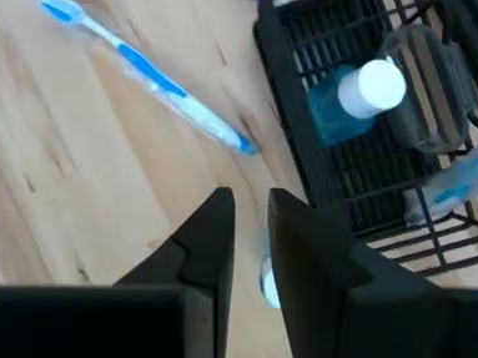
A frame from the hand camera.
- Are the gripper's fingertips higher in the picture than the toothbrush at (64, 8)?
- No.
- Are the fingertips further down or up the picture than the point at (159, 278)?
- In the picture, the fingertips appear further up.
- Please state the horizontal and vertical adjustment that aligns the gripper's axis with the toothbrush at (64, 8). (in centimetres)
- It's 11.4 cm left and 3.9 cm up.
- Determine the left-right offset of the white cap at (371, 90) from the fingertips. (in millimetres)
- Probably 58 mm right.
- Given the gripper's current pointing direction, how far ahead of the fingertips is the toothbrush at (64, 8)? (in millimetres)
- 196 mm along the approach axis.
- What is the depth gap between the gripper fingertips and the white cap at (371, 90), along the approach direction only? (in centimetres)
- The white cap at (371, 90): 7.4 cm.
